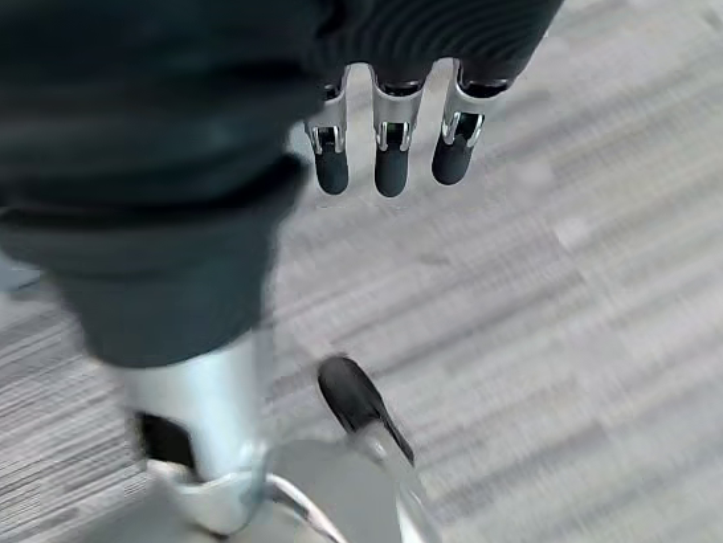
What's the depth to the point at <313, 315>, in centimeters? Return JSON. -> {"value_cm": 58.0}
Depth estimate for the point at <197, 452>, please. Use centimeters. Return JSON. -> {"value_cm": 13.5}
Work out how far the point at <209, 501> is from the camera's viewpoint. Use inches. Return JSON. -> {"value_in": 5.7}
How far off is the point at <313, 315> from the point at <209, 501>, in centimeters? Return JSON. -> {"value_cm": 43.7}
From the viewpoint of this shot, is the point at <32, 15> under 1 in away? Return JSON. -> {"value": false}
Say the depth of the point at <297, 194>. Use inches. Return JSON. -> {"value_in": 3.4}
